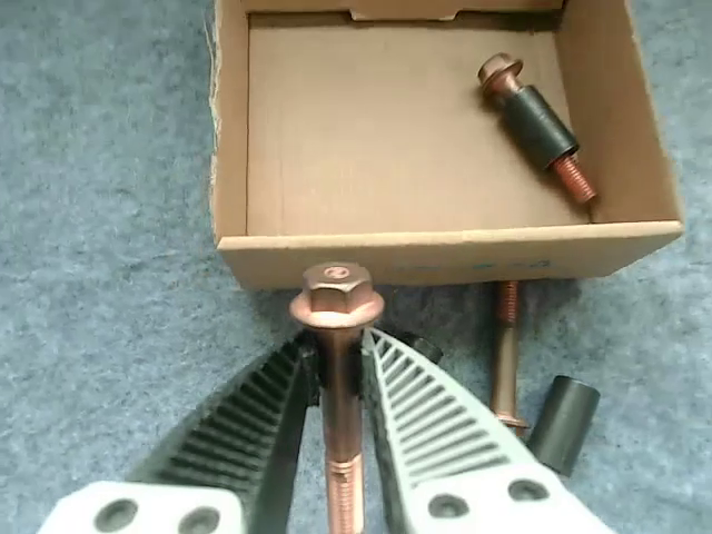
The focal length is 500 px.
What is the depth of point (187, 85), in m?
0.23
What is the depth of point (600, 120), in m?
0.21
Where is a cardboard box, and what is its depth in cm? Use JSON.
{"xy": [364, 152], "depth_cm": 22.6}
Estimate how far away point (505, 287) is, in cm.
21.0
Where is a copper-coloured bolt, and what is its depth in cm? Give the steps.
Pixel: (501, 82)
Edge pixels: (489, 58), (587, 201)
Apparent span = √((587 - 489)² + (201 - 58)²) = 173 px
Physical span ≈ 7.5 cm
Depth = focal length × physical span / apparent span = 500 × 7.5 / 173 = 21.7 cm
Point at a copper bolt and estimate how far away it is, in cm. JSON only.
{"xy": [347, 292], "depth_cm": 11.2}
